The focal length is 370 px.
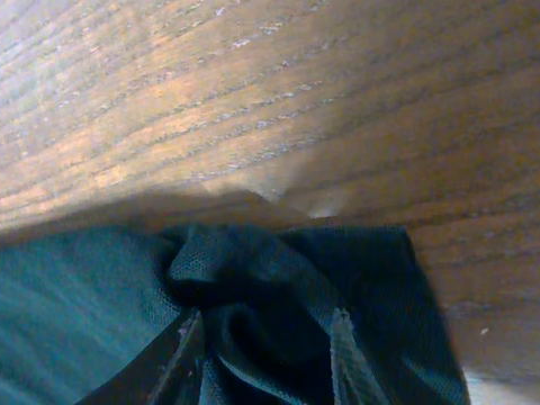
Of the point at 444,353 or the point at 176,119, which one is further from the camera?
the point at 176,119

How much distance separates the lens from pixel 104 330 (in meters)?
0.135

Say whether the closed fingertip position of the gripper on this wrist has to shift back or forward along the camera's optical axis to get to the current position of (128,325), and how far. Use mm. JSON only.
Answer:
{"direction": "forward", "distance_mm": 31}

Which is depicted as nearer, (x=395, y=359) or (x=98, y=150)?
(x=395, y=359)

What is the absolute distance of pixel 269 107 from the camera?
99 mm

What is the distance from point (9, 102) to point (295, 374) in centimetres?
14.9

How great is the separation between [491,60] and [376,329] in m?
0.068

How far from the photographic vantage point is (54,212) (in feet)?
0.477

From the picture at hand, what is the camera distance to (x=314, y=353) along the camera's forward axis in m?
0.100

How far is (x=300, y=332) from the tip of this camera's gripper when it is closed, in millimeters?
11

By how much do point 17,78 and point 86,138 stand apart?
42mm

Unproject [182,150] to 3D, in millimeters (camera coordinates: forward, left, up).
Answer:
(114, 27, 16)

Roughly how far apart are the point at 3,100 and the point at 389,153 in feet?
0.499

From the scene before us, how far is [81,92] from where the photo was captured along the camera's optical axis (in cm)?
12.8

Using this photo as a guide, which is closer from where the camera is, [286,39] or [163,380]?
[163,380]

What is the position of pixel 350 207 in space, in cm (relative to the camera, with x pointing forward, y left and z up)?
(9.5, -2.1, -0.1)

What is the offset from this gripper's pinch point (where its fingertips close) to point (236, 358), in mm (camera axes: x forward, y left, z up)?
(7, 8, -9)

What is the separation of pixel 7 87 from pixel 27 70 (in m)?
0.015

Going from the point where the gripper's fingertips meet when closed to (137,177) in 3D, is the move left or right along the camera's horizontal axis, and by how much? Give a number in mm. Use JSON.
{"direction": "left", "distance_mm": 44}

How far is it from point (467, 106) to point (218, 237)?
0.232 feet

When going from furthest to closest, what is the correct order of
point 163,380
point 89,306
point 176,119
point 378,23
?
point 89,306, point 176,119, point 378,23, point 163,380

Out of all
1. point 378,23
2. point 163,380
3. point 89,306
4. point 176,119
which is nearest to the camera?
point 163,380

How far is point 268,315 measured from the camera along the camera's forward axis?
10.3 centimetres

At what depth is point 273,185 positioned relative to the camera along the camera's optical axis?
0.103 m

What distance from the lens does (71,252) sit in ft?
0.446

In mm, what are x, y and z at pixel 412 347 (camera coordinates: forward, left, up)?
(91, -36, -36)

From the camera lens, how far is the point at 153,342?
0.237 ft
